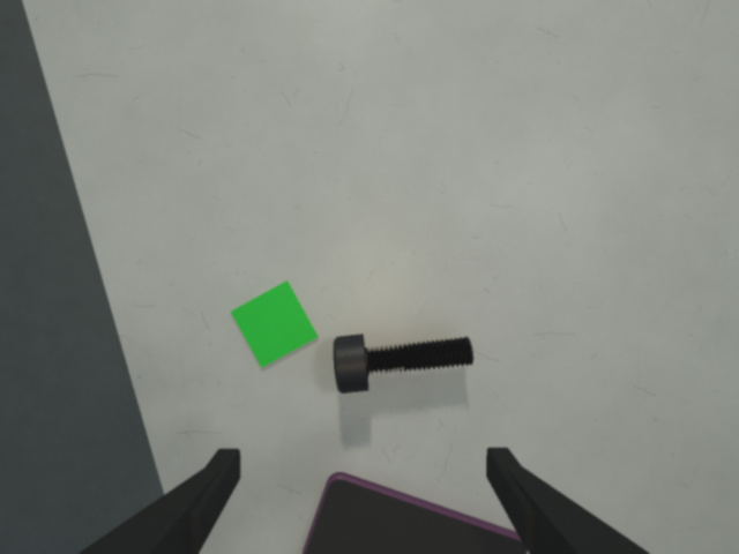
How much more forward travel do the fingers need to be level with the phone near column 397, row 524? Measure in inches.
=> 4.3 inches.
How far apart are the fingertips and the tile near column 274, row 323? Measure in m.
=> 0.144 metres.
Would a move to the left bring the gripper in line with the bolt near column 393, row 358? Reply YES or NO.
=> NO.
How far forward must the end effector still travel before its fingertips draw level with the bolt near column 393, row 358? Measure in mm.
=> 99 millimetres.
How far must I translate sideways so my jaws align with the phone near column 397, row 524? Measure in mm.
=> Right: 24 millimetres.
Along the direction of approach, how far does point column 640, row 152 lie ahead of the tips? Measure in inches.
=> 5.1 inches.
